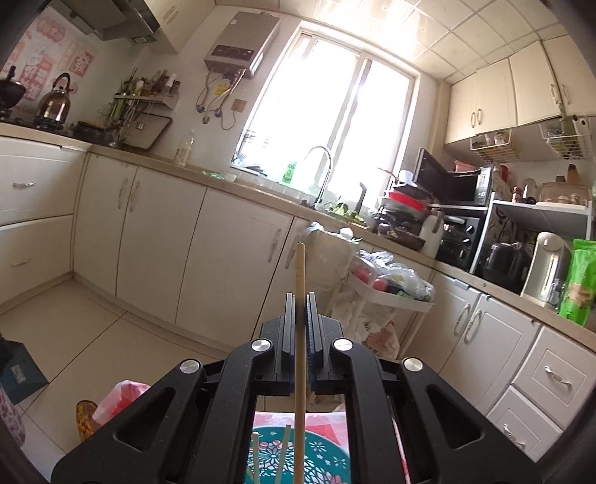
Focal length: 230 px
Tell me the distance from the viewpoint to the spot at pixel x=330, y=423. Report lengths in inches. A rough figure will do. 13
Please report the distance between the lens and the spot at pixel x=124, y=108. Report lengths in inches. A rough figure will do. 41
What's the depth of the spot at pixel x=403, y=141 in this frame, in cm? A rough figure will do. 149
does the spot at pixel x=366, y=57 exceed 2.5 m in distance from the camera No
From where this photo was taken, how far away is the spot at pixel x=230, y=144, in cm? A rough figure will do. 134
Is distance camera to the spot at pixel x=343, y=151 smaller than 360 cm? Yes
